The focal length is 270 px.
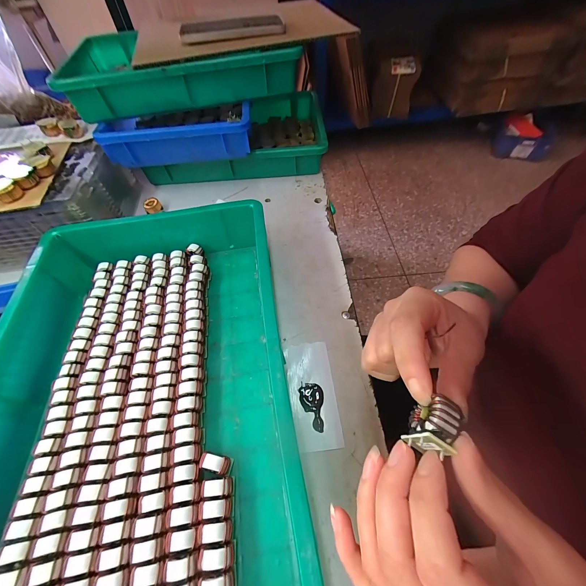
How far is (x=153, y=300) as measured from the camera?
1.129 ft

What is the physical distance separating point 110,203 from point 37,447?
0.351 m

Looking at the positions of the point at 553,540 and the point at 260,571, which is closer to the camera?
the point at 553,540

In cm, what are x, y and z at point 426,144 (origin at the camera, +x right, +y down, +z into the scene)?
(105.8, -117.5, 209.9)

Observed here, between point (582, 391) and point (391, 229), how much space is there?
1.439m

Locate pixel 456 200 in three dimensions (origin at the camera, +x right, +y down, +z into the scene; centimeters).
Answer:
(100.6, -56.6, 162.7)

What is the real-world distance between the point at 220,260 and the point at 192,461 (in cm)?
26.6

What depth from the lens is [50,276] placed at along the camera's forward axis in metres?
0.340

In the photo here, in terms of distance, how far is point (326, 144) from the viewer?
1.583ft

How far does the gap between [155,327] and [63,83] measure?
37.8 centimetres

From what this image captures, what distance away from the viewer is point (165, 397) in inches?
10.79

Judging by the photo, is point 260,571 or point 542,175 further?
point 542,175

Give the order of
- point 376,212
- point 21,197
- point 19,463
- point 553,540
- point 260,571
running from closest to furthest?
1. point 553,540
2. point 260,571
3. point 19,463
4. point 21,197
5. point 376,212

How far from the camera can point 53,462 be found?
246 mm

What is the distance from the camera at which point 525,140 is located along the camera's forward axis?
6.028 feet

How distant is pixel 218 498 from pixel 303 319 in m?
0.202

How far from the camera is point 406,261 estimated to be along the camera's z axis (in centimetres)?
134.5

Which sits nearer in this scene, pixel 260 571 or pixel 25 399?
pixel 260 571

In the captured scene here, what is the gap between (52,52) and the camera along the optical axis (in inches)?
56.88

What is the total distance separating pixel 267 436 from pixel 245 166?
45.3cm

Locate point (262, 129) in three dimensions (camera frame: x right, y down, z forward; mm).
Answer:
(-72, -386, 624)

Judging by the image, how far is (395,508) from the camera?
114 mm

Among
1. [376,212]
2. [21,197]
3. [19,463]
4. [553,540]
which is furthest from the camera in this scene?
[376,212]
